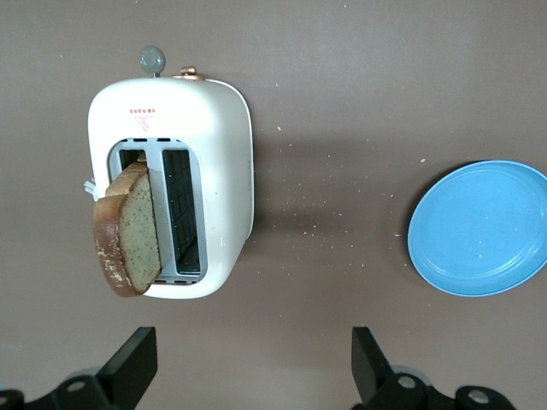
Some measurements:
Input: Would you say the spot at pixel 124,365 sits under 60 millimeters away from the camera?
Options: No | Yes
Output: No
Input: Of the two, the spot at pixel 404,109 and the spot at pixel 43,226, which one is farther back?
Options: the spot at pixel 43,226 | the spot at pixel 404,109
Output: the spot at pixel 43,226
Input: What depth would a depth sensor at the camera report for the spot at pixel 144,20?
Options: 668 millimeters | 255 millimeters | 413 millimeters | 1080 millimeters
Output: 413 millimeters
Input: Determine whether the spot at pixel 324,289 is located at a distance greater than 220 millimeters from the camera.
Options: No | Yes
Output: Yes
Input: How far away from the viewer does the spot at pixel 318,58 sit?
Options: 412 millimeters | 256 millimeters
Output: 412 millimeters
